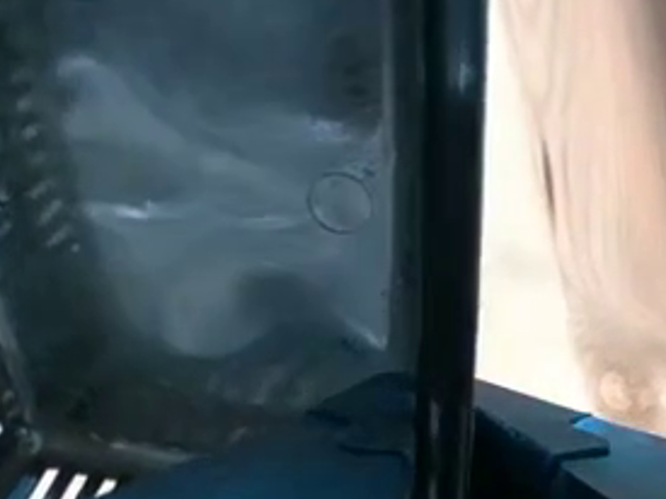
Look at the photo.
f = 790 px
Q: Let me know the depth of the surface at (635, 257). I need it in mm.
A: It's 277 mm away.
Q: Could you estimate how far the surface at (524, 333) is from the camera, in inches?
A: Depth: 10.7 in.
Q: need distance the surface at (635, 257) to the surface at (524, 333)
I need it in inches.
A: Looks like 1.9 in.
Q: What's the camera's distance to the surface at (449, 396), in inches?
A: 3.0 in from the camera.
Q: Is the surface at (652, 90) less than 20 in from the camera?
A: yep
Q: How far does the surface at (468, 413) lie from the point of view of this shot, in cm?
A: It's 7.9 cm away.
